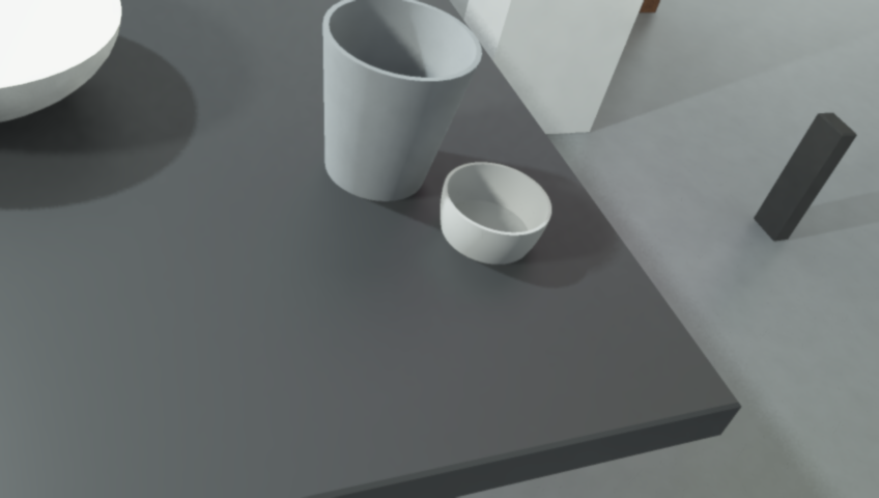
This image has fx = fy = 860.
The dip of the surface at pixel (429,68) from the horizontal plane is 82°.
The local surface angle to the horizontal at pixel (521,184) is 86°.
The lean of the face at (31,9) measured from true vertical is 50°.
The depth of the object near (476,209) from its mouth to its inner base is 2.5 centimeters.
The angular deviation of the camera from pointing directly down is 49°.
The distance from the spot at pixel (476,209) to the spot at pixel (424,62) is 9.3 centimeters.
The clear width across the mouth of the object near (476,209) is 6.0 centimeters.
